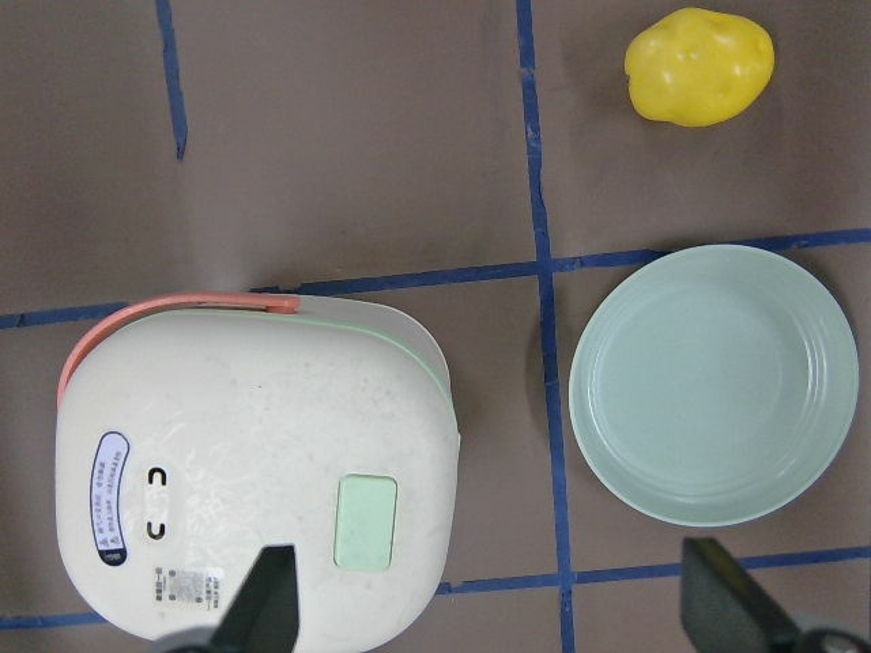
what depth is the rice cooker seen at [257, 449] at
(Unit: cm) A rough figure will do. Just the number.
28
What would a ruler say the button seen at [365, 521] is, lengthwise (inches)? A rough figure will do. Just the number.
2
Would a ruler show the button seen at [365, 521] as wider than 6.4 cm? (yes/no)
No
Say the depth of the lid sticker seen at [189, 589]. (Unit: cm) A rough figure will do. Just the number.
29
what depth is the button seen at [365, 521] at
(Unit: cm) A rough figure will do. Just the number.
29
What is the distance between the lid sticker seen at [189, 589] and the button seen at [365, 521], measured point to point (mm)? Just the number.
88
